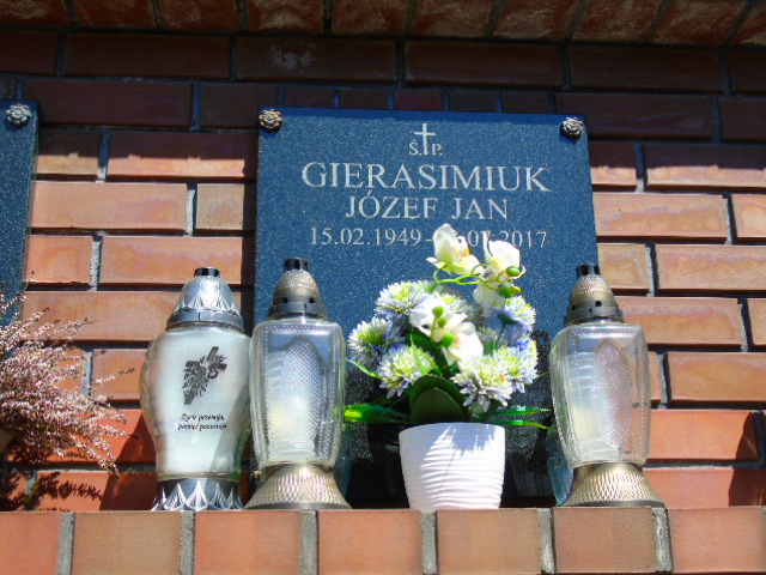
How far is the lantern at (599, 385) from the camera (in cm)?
125.5
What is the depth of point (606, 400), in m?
1.194
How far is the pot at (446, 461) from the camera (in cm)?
120.7
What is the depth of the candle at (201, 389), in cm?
120.8
